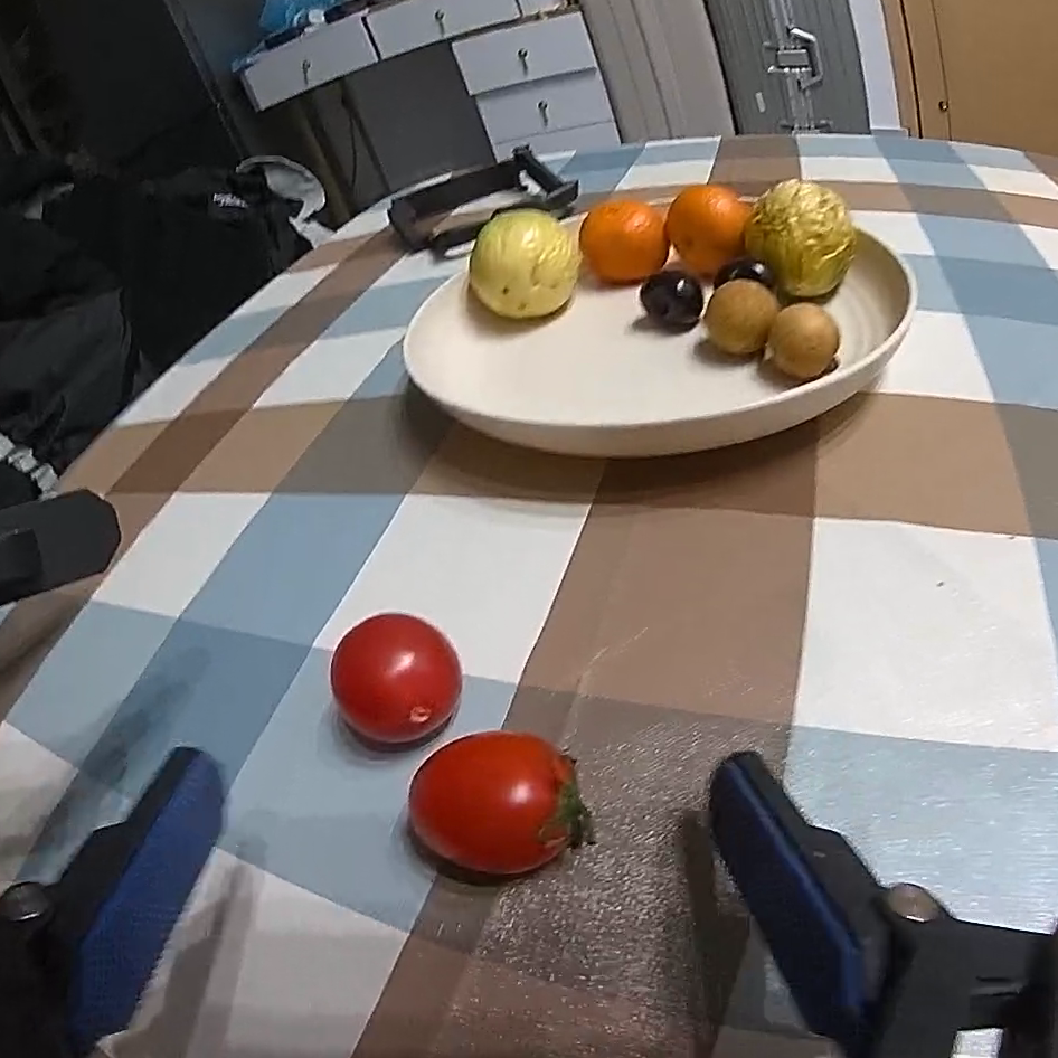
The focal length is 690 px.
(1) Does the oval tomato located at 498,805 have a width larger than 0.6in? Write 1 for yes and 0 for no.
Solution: 1
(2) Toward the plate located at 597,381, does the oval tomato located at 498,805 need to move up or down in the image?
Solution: up
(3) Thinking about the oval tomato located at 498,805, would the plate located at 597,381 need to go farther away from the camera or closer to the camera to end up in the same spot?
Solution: closer
